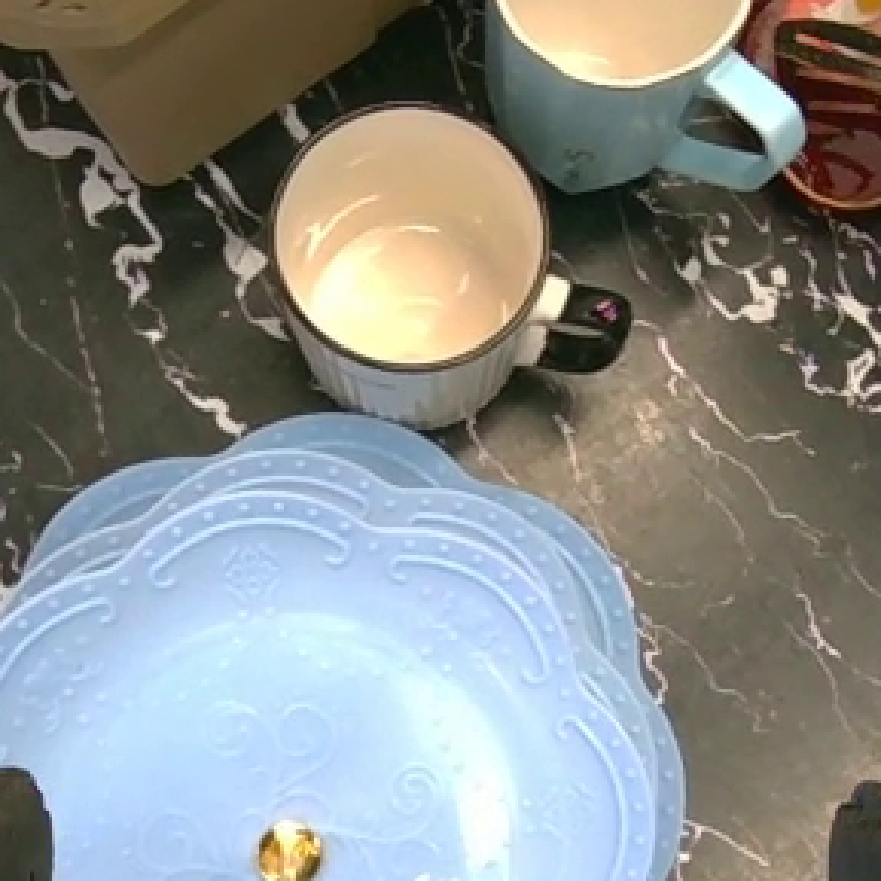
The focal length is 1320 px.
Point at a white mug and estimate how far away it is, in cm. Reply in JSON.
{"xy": [428, 303], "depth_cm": 41.2}
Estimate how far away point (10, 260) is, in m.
0.505
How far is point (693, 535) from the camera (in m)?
0.504
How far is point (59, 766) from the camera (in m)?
0.278
